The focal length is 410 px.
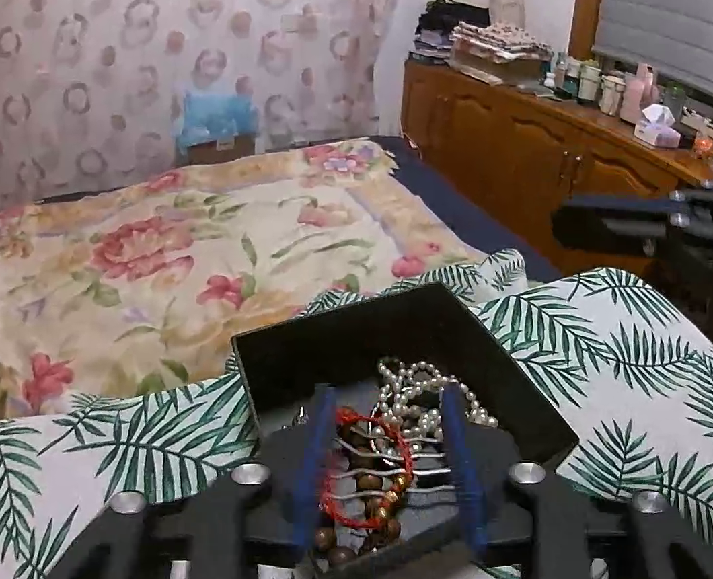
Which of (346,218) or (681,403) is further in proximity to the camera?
(346,218)

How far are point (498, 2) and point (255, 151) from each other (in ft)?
4.585

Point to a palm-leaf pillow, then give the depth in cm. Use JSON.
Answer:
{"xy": [646, 373], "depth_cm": 25.9}

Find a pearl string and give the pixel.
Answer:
(424, 380)

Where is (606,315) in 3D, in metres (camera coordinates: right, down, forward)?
(0.215, 0.022, 0.311)

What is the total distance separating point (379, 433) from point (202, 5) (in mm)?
1919

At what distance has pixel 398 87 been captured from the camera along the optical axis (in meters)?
2.038

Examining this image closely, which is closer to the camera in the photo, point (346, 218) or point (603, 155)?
point (346, 218)

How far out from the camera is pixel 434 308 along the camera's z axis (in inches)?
9.75

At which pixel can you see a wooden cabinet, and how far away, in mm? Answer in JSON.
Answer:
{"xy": [525, 144], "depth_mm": 1407}

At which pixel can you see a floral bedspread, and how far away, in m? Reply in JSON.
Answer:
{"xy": [175, 252], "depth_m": 0.880}

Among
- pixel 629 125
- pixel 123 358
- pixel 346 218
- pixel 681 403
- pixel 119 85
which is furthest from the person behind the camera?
pixel 119 85

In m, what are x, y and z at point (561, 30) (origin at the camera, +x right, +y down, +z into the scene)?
(0.913, -1.201, 1.458)

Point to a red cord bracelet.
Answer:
(393,435)

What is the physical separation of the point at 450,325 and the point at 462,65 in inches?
69.42

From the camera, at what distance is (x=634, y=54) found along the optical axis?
122.2 cm

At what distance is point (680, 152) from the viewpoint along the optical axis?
0.987 m

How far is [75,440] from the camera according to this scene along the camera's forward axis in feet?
0.676

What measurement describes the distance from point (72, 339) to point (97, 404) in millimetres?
536

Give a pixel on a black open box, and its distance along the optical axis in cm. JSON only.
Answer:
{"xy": [391, 329], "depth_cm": 24.6}

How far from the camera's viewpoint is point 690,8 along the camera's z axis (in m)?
0.894

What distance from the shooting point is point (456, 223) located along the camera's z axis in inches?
39.66

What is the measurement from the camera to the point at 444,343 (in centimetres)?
25.2
